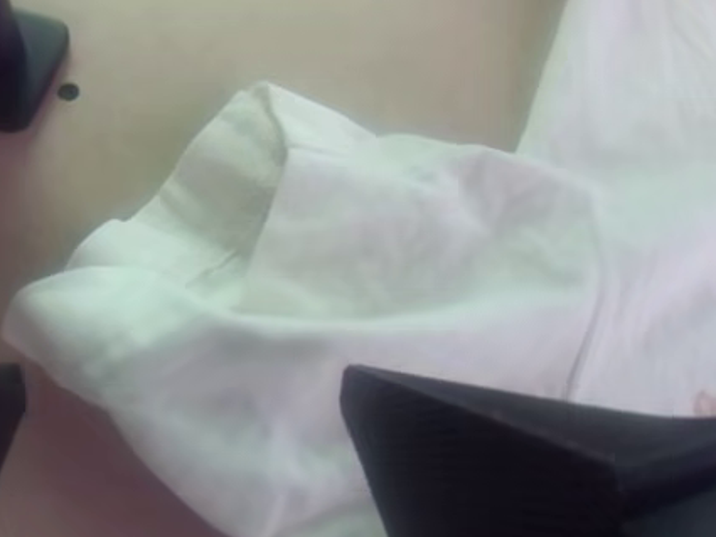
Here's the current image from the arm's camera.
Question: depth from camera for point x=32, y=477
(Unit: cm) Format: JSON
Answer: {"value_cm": 13.8}

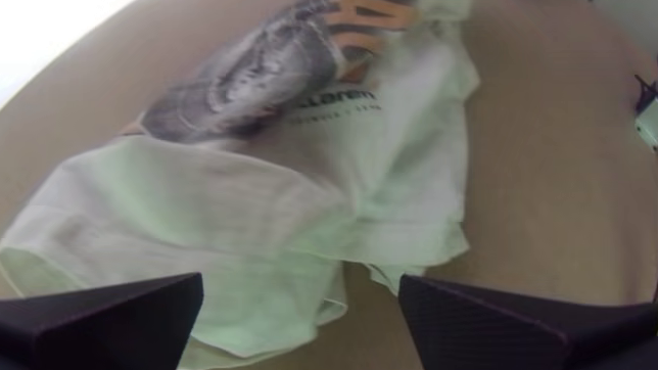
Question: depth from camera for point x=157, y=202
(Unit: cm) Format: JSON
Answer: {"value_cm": 16.1}

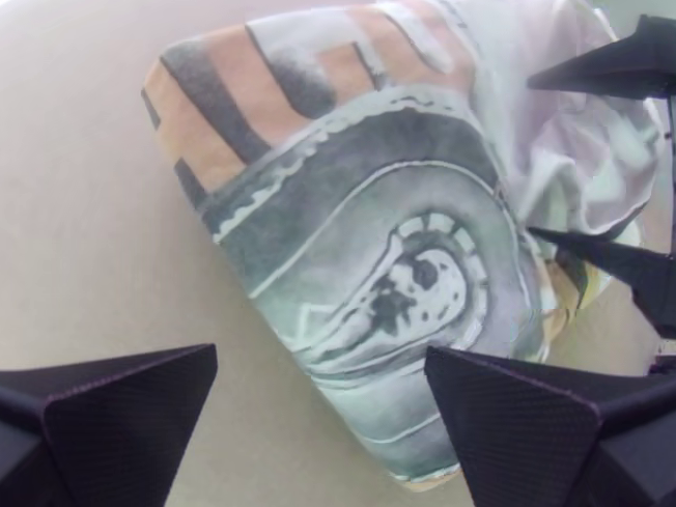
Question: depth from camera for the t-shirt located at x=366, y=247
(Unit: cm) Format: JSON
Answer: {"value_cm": 11.8}

